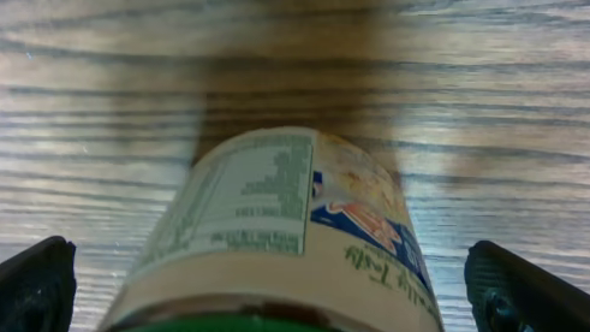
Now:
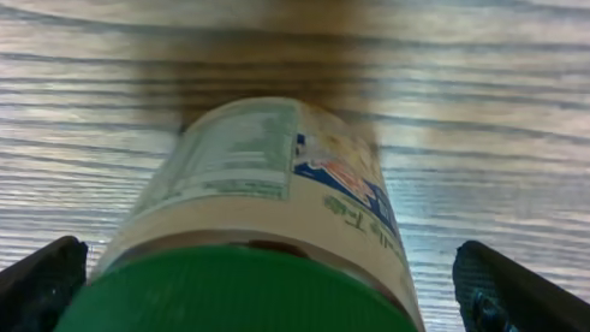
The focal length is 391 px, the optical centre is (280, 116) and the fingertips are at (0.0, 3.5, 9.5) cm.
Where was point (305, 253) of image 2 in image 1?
[325, 319]
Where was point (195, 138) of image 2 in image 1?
[205, 176]
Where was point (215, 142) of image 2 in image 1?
[226, 182]
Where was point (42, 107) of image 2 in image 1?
[51, 141]
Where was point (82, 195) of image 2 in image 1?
[93, 228]
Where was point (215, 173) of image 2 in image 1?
[225, 222]
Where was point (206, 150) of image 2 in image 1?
[215, 192]
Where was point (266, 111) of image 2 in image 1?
[280, 144]
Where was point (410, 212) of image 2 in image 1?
[437, 243]
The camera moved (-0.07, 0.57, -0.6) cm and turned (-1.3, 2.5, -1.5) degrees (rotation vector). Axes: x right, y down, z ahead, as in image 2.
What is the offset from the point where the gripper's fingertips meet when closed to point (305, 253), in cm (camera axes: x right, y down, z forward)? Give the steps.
In image 1: (325, 319)
Lens distortion: small
With the camera's turn undone = (325, 319) rotated by (1.3, -2.5, 1.5) degrees = (302, 308)
Parallax in y = 308 - 253 = 55 px
Pixels from centre = 308 - 116 = 192 px
Depth = (focal length * move down - pixels from centre * move ahead) / parallax = (391 * 0.57 - 192 * (-0.6)) / 55 = (222.87 - (-115.2)) / 55 = 338.07 / 55 = 6.1 cm
Right of the camera = (x - centre x) * depth / focal length = (305 - 280) * 6.1 / 391 = 0.4 cm
Down from the camera = (y - centre y) * depth / focal length = (253 - 116) * 6.1 / 391 = 2.1 cm
From the fingertips = (right, down, depth) - fingertips = (0.4, 2.1, 6.1) - (0.0, 3.5, 9.5) = (0.4, -1.4, -3.4) cm
Between the fingers? no
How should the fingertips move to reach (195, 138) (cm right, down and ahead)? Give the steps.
In image 1: (205, 176)
Lens distortion: small
With the camera's turn undone = (205, 176) rotated by (1.3, -2.5, 1.5) degrees = (186, 165)
Parallax in y = 165 - 138 = 27 px
Pixels from centre = 165 - 116 = 49 px
Depth = (focal length * move down - pixels from centre * move ahead) / parallax = (391 * 0.57 - 49 * (-0.6)) / 27 = (222.87 - (-29.4)) / 27 = 252.27 / 27 = 9.3 cm
Right of the camera = (x - centre x) * depth / focal length = (195 - 280) * 9.3 / 391 = -2.0 cm
Down from the camera = (y - centre y) * depth / focal length = (138 - 116) * 9.3 / 391 = 0.5 cm
From the fingertips = (right, down, depth) - fingertips = (-2.0, 0.5, 9.3) - (0.0, 3.5, 9.5) = (-2.0, -3.0, -0.2) cm
Between the fingers? no
